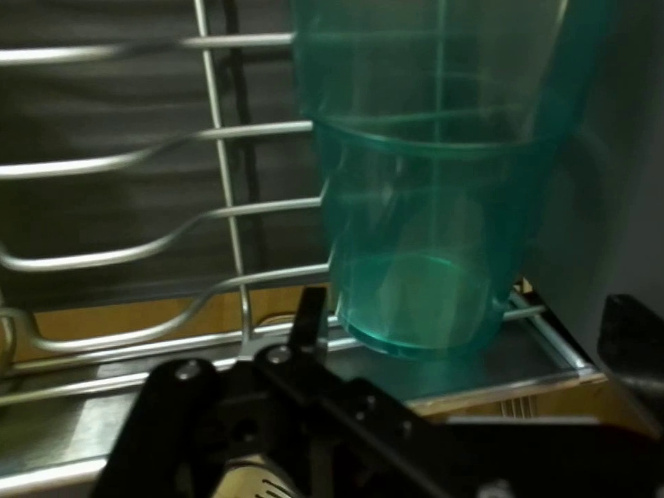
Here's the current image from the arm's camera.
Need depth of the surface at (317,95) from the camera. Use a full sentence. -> Seen from the camera, the surface at (317,95) lies at a depth of 0.140 m.
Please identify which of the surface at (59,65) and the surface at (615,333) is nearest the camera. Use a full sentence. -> For the surface at (59,65) versus the surface at (615,333), closer to the camera is the surface at (615,333).
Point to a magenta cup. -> I can't tell, because I don't see any magenta cup.
